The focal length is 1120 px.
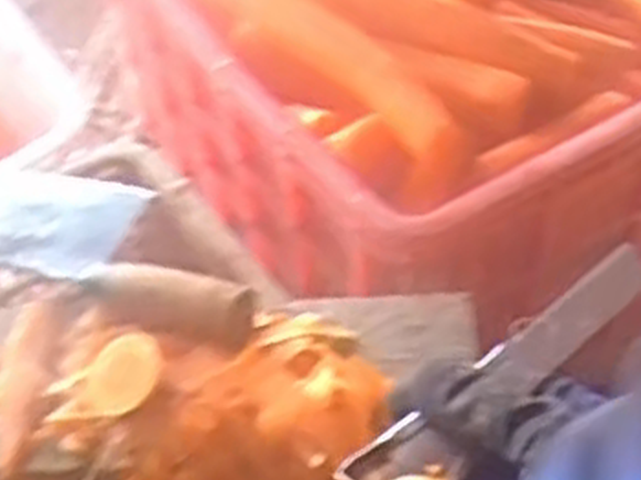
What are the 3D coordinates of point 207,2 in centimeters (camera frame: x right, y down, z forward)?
(-8.2, -17.2, 80.0)

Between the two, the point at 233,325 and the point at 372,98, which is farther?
the point at 372,98

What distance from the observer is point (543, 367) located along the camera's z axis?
0.47 meters

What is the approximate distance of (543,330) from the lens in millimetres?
478

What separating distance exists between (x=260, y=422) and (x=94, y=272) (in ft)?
0.43

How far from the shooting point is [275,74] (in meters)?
0.76

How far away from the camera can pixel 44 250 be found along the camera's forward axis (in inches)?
25.88

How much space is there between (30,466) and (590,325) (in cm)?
29.2

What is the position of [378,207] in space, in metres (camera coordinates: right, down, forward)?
(0.035, -0.019, 0.673)

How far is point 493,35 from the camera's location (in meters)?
0.75

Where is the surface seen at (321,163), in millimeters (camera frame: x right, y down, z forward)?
(1, -48, 696)

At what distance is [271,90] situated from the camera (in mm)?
759

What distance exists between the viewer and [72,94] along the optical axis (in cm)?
77.1

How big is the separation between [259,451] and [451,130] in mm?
246

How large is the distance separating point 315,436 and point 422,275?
0.17m

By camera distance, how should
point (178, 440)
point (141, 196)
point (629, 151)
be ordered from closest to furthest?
point (178, 440)
point (141, 196)
point (629, 151)

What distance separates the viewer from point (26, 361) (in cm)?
60.7

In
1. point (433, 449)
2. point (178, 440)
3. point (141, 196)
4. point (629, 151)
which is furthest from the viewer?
point (629, 151)

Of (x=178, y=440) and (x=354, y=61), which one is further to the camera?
(x=354, y=61)

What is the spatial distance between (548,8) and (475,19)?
0.09 metres

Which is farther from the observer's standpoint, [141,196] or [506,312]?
[506,312]

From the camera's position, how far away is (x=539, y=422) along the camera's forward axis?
0.41 m

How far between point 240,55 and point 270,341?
24.8cm
